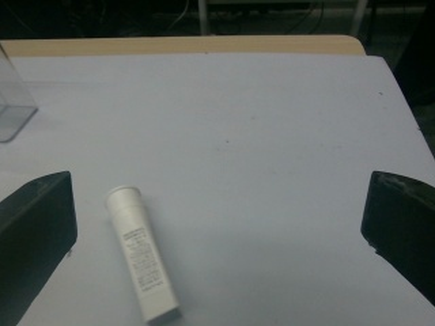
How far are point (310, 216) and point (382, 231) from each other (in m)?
0.128

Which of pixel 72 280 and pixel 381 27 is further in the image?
pixel 381 27

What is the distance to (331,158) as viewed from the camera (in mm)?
246

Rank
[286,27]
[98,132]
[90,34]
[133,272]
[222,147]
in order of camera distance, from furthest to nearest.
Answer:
1. [286,27]
2. [90,34]
3. [98,132]
4. [222,147]
5. [133,272]

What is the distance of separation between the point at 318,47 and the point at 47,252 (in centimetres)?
42.0

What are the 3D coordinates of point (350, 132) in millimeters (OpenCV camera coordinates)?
(113, -26, 265)

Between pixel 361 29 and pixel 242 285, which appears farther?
pixel 361 29

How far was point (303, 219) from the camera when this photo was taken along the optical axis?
0.209 metres

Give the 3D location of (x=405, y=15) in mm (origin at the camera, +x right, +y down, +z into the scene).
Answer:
(1113, -879, 1859)

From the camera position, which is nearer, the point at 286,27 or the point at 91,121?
the point at 91,121

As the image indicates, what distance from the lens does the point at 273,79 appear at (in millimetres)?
323

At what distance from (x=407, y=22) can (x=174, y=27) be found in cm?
134.5

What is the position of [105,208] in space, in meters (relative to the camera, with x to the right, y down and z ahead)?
(-0.086, 0.035, 0.218)

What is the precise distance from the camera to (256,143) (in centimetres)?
26.0

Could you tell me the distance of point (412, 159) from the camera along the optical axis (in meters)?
0.243

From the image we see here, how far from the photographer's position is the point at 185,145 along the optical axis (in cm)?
26.0

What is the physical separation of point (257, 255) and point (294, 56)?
25.3cm

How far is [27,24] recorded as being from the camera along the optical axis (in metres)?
1.264

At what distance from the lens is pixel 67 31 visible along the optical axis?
1.428 metres

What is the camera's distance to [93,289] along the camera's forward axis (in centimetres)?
17.7

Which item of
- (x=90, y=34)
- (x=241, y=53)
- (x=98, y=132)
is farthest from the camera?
(x=90, y=34)

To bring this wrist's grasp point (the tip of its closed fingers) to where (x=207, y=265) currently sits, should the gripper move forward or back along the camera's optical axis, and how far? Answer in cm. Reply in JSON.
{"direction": "forward", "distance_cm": 7.5}

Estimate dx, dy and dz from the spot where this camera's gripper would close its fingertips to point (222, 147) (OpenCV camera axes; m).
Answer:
(0.005, -0.020, 0.145)

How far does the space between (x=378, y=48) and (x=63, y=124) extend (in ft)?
5.750

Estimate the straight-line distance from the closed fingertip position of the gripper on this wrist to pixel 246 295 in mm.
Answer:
97

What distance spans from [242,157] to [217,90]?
9.9cm

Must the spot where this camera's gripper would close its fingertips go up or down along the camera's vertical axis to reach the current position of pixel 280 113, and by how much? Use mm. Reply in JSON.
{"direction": "up", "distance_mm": 53}
